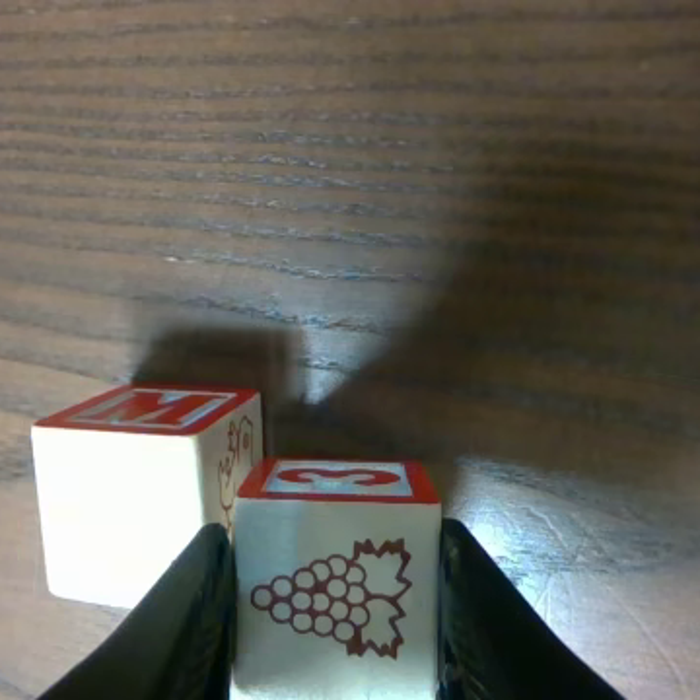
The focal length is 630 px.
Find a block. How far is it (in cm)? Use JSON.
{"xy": [339, 518], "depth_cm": 8.6}
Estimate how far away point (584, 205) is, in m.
0.102
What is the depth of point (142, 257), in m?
0.124
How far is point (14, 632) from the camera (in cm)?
15.0
